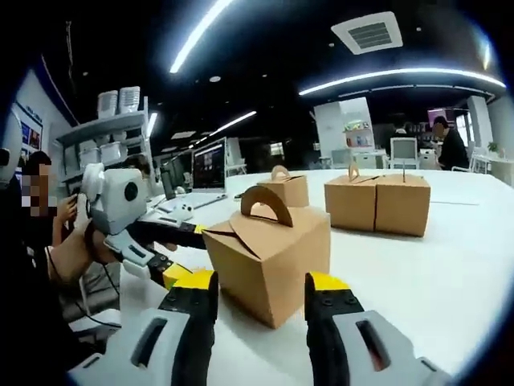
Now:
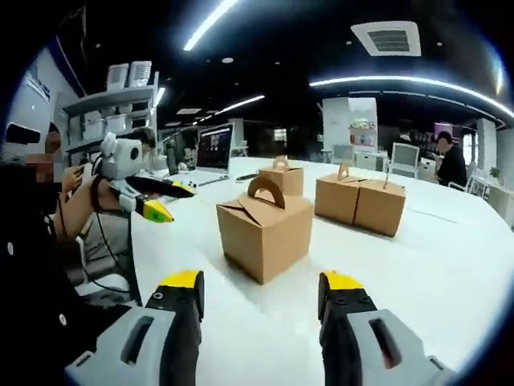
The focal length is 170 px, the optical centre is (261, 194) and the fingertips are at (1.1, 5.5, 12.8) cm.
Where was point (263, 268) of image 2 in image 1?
[270, 308]
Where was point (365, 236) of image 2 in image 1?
[390, 242]
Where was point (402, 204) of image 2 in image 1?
[428, 196]
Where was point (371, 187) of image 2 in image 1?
[389, 183]
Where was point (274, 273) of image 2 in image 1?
[288, 313]
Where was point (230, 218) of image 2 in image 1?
[220, 247]
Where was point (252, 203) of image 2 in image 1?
[247, 223]
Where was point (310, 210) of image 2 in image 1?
[326, 222]
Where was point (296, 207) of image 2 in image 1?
[307, 221]
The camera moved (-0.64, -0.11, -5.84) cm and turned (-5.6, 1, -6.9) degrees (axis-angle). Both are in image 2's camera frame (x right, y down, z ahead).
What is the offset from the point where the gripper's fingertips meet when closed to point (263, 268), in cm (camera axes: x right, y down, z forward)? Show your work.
Same point in image 1: (270, 308)
Lens distortion: too large to triangulate
Depth ≈ 18.0 cm
Right of the camera ≈ 0.3 cm
Down from the camera ≈ 8.5 cm
From the fingertips = (right, down, depth) − fingertips = (0.3, 8.5, 18.0) − (1.1, 5.5, 12.8) = (-0.8, 3.0, 5.2) cm
Between the fingers? no
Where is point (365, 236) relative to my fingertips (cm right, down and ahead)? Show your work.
Same point in image 1: (390, 242)
Lens distortion: too large to triangulate
Depth ≈ 26.6 cm
Right of the camera ≈ 19.3 cm
Down from the camera ≈ 7.9 cm
From the fingertips = (right, down, depth) − fingertips = (19.3, 7.9, 26.6) − (1.1, 5.5, 12.8) = (18.2, 2.4, 13.8) cm
Between the fingers? no
